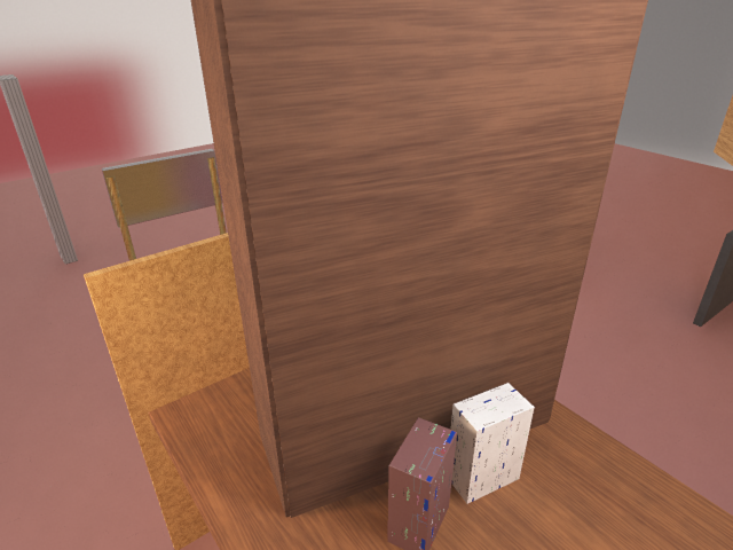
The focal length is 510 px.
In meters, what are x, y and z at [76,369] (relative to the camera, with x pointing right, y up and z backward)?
(-1.245, -0.405, -2.207)

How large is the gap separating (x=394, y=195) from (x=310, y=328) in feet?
0.623

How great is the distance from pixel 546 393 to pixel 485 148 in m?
0.492

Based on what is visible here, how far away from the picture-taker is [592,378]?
2.126 m

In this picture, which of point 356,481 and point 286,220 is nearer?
point 286,220

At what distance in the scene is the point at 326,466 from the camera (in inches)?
29.89

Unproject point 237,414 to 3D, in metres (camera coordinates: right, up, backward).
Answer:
(-0.242, -0.262, -0.968)

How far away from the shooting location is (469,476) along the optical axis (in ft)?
2.529

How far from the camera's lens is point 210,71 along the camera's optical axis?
54.4 cm

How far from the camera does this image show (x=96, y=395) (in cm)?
206.6

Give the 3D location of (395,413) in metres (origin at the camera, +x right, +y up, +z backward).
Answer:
(0.043, -0.205, -0.764)

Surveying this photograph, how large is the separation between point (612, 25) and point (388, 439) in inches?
24.60

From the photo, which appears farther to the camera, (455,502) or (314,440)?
(455,502)

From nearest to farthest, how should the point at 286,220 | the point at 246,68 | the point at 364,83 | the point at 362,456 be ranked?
the point at 246,68
the point at 364,83
the point at 286,220
the point at 362,456

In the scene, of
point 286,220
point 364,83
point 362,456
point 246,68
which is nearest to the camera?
point 246,68

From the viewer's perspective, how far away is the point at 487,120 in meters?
0.590

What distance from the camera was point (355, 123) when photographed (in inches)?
20.83

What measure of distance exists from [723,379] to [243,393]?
2.039 metres

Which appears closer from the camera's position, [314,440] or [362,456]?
[314,440]

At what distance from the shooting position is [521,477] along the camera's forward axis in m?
0.841

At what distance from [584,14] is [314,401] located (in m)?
0.569

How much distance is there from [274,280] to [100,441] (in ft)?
5.437

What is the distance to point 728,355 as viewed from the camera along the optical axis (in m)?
2.244
